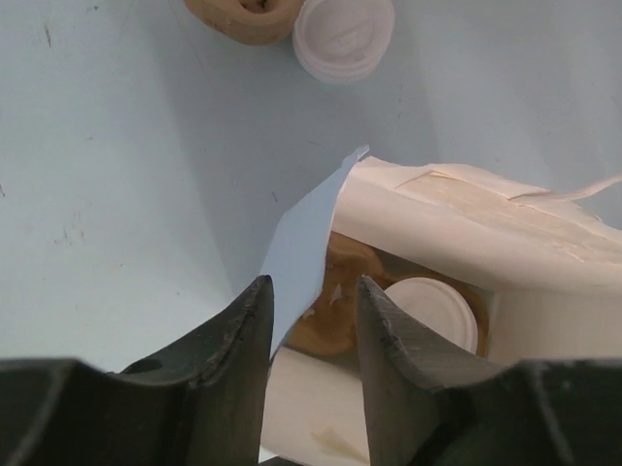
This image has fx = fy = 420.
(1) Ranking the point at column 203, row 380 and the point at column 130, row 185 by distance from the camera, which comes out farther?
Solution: the point at column 130, row 185
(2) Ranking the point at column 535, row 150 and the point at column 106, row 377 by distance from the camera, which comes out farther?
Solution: the point at column 535, row 150
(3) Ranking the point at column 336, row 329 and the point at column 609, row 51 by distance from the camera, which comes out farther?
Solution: the point at column 609, row 51
